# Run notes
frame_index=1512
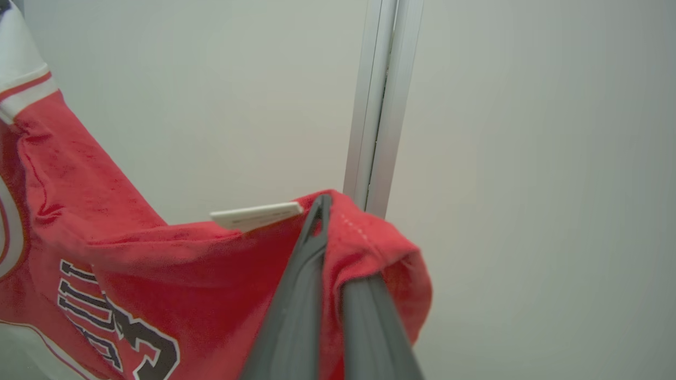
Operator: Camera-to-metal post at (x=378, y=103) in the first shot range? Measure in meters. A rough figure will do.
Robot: 0.38 meters
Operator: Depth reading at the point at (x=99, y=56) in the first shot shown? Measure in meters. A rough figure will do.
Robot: 0.53 meters
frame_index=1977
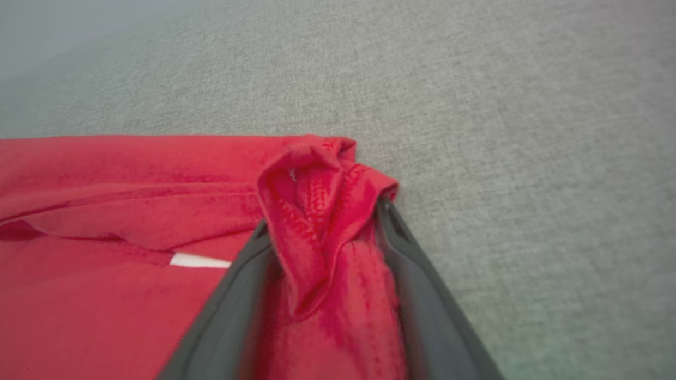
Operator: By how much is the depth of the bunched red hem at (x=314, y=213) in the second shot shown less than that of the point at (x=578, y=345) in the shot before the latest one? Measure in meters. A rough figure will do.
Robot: 0.25 meters
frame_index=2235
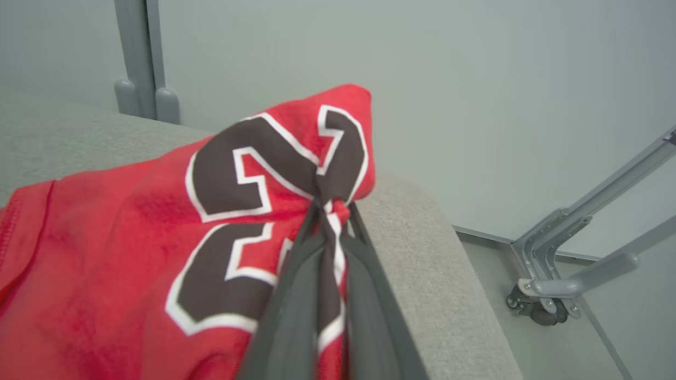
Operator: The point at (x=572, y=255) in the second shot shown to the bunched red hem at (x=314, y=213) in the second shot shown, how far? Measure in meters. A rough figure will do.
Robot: 0.08 meters
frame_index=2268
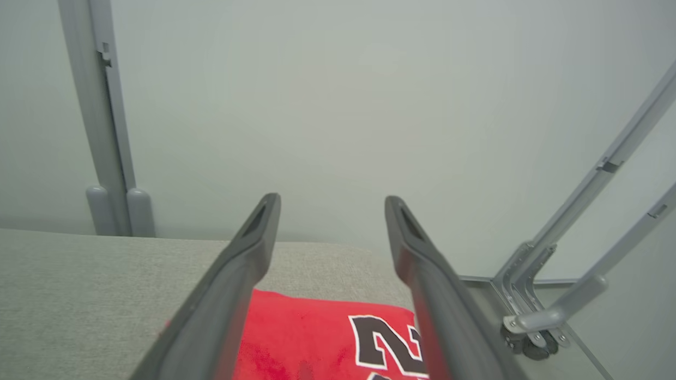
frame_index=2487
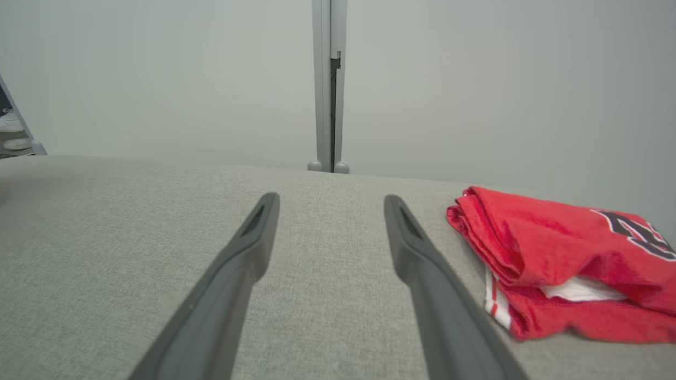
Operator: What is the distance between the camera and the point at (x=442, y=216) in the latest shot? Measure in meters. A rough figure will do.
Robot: 0.30 meters
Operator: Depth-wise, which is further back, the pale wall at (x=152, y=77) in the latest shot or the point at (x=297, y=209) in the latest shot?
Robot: The pale wall at (x=152, y=77) in the latest shot
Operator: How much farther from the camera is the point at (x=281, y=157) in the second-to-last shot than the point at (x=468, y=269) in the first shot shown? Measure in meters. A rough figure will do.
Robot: 0.15 meters
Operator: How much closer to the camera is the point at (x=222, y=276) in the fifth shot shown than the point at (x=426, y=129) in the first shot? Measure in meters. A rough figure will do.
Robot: 0.29 meters
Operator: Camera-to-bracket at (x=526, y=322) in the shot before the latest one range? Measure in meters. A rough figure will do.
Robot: 0.62 meters
